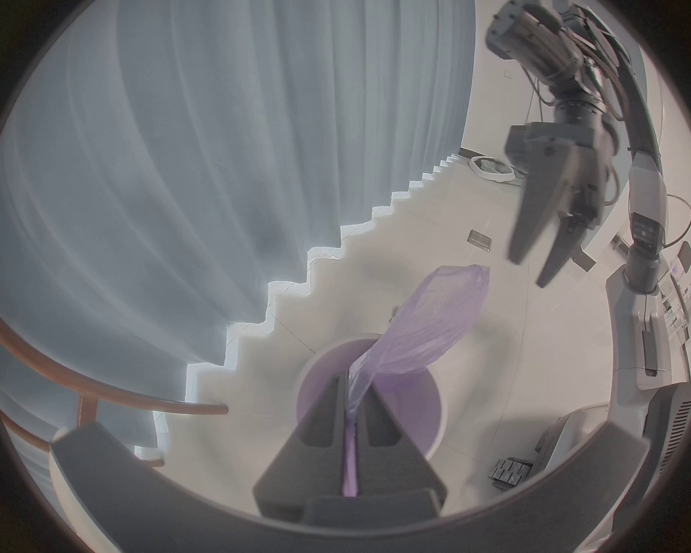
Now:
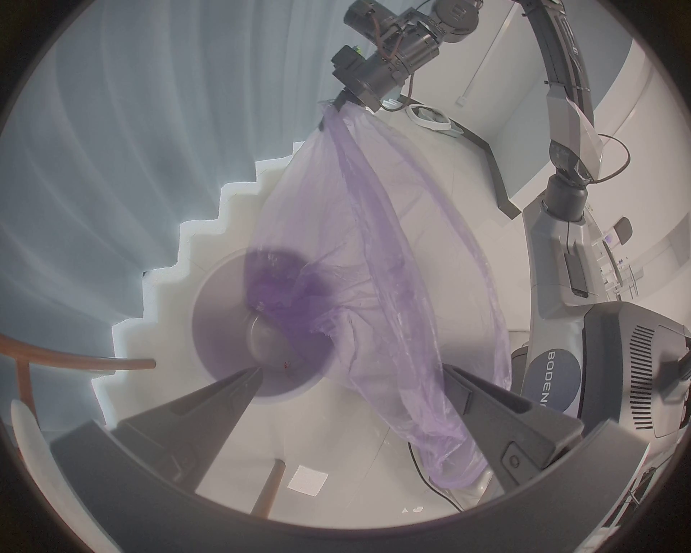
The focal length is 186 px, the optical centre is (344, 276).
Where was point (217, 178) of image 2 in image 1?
[306, 243]
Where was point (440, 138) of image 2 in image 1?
[506, 189]
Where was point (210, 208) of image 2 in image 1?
[300, 273]
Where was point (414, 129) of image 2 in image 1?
[480, 182]
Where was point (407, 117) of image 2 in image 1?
[471, 171]
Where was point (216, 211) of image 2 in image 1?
[305, 275]
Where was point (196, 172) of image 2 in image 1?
[291, 241]
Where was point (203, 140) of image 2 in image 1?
[295, 208]
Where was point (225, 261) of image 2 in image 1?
[333, 345]
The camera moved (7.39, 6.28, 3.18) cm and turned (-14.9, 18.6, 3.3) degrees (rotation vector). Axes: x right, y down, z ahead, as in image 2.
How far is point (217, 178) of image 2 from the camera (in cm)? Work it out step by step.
Match in image 1: (306, 243)
Lens distortion: too large to triangulate
Depth by eye ≈ 52.3 cm
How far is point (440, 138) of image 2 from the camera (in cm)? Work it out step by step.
Match in image 1: (506, 189)
Lens distortion: too large to triangulate
Depth by eye ≈ 124.1 cm
